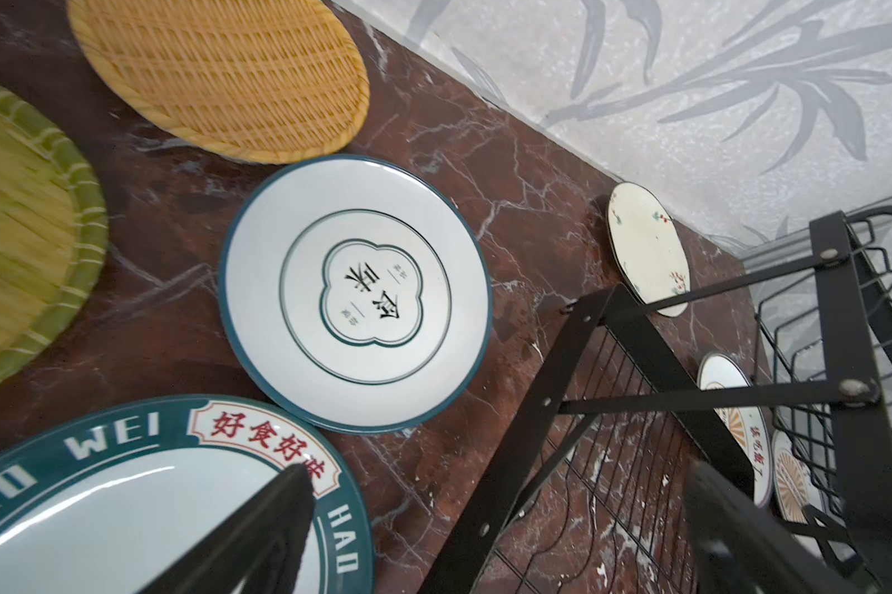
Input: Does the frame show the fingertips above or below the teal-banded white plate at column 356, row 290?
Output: Below
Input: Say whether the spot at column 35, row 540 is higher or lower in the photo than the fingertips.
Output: Lower
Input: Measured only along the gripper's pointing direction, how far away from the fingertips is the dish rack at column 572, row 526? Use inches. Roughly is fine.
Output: 6
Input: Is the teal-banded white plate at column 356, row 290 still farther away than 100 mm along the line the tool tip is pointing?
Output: Yes
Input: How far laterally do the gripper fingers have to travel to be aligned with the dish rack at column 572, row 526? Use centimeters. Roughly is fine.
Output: right by 7
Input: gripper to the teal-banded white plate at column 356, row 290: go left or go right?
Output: left
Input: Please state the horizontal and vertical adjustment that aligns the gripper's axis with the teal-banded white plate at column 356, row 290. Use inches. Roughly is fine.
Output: left by 4, down by 2
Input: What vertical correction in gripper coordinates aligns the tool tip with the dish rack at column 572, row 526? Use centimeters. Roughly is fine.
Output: down by 26
